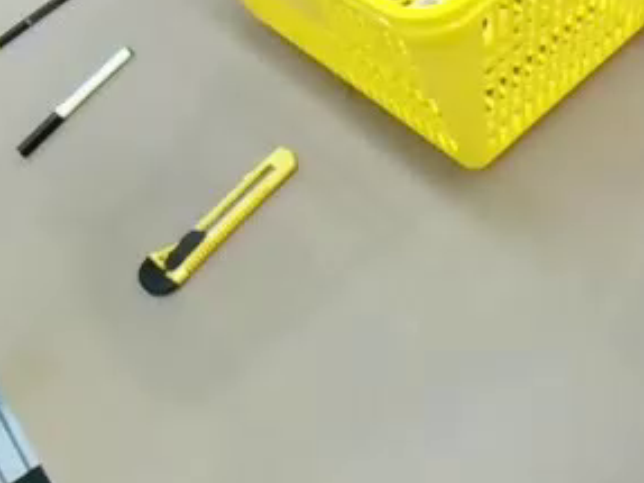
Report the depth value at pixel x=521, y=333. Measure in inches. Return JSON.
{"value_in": 19.3}
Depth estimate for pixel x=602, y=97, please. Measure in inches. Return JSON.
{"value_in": 21.9}
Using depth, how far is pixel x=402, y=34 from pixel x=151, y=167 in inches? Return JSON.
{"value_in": 12.4}
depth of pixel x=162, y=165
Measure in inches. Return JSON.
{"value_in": 25.5}
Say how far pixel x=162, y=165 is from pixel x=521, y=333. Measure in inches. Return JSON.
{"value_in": 12.5}
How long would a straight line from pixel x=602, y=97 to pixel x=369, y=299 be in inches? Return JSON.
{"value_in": 8.7}
